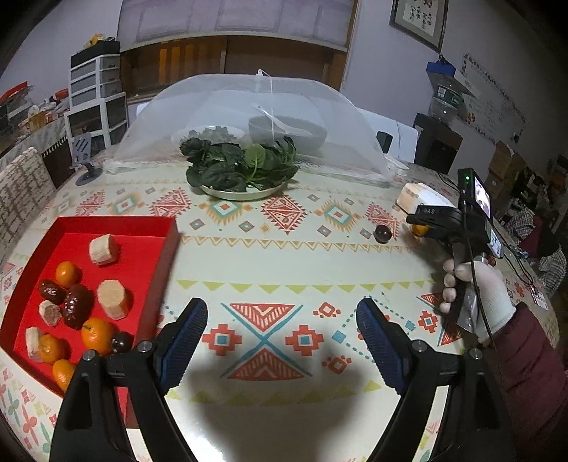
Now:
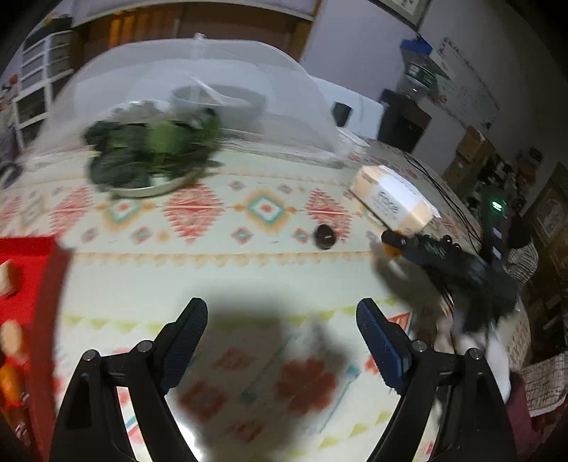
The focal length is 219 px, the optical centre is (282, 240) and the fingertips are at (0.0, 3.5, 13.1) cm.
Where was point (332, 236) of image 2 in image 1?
[388, 232]
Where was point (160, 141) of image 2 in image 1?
[255, 159]
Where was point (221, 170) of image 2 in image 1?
[298, 185]
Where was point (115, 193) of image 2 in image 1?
[215, 196]
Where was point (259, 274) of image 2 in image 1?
[340, 256]
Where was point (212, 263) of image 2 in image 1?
[306, 247]
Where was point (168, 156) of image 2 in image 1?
[260, 171]
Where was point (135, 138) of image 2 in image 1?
[233, 154]
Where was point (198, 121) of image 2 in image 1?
[280, 146]
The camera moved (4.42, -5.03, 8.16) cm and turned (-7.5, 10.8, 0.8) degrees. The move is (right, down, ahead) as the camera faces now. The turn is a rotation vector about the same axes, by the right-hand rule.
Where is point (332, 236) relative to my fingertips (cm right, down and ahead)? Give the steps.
Same point in image 1: (388, 232)
Lens distortion: small
Corrected for the turn = (388, 232) rotated by (7.5, -10.8, -0.8) degrees = (341, 203)
Parallax in y = 203 - 236 = -33 px
Pixels from centre = 203 - 240 = -37 px
Depth = (focal length * move down - pixels from centre * move ahead) / parallax = (219 * (-5.03) - (-37) * 8.16) / (-33) = (-1101.57 - (-301.92)) / (-33) = -799.65 / (-33) = 24.2 cm
Right of the camera = (x - centre x) * depth / focal length = (332 - 282) * 24.2 / 219 = 5.5 cm
Down from the camera = (y - centre y) * depth / focal length = (236 - 240) * 24.2 / 219 = -0.4 cm
Offset = (right, down, depth) - fingertips = (5.5, -0.4, 24.2) - (0.0, 3.5, 13.1) = (5.5, -3.9, 11.1) cm
Would closing now pinch that exact spot? no
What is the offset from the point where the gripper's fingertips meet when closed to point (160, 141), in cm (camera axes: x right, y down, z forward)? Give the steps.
Same point in image 1: (255, 159)
Lens distortion: too large to triangulate
Estimated depth ≈ 21.6 cm
Right of the camera ≈ -14.8 cm
Down from the camera ≈ -12.0 cm
Offset = (right, down, depth) - fingertips = (-14.8, -12.0, 21.6) - (0.0, 3.5, 13.1) = (-14.8, -15.5, 8.5) cm
Would closing now pinch that exact spot? no
